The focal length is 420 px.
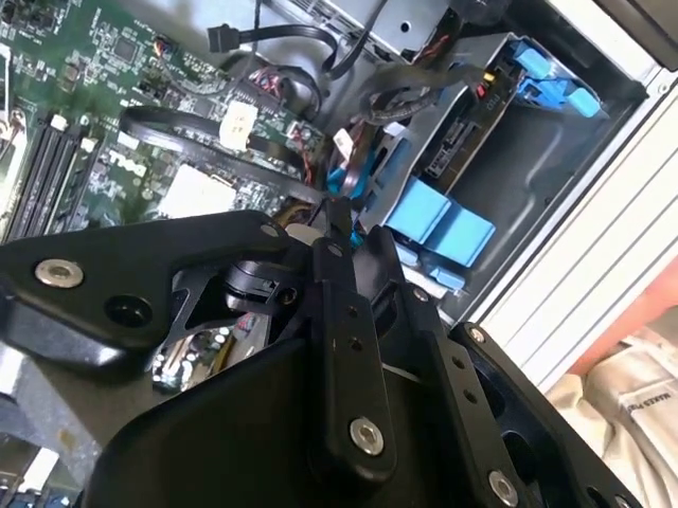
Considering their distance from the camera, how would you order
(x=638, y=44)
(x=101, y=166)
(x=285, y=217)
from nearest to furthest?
(x=638, y=44) < (x=285, y=217) < (x=101, y=166)

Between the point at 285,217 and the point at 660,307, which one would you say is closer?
the point at 285,217

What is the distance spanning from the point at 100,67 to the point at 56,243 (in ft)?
0.858

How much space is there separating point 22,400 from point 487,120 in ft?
0.647

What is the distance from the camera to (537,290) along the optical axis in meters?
0.428

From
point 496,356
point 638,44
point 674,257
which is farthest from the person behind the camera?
point 674,257

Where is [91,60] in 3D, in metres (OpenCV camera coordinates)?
(-0.162, -0.127, 0.274)

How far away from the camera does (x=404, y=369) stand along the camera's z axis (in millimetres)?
99

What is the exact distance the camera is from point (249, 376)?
0.074 meters

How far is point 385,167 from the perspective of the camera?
9.48 inches

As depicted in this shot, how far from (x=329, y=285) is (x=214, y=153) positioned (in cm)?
9.3

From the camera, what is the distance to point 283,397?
0.073 metres

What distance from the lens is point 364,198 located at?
24.2cm

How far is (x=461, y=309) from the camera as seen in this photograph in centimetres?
23.2

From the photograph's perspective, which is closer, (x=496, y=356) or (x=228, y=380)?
(x=228, y=380)

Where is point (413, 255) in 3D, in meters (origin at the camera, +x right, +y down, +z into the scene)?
(0.038, 0.001, 0.208)

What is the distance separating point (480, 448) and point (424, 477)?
0.011 m

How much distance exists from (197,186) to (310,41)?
0.435 ft

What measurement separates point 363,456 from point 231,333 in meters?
0.317

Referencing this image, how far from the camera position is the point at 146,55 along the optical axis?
0.908 ft

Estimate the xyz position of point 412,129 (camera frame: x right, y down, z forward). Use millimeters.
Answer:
(40, -67, 226)

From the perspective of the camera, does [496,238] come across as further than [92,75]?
No

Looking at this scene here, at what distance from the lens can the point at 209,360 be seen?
0.377m
